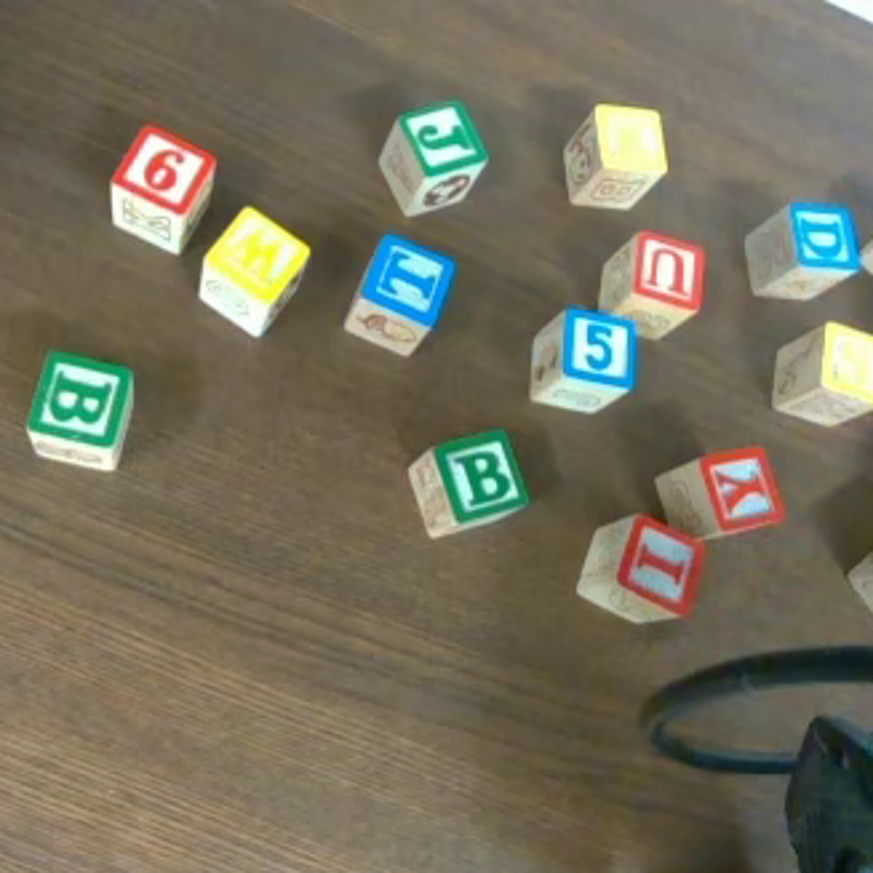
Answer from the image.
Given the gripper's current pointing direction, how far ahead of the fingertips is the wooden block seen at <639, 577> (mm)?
About 201 millimetres

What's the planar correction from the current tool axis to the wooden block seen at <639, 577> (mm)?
Right: 121 millimetres and down: 100 millimetres

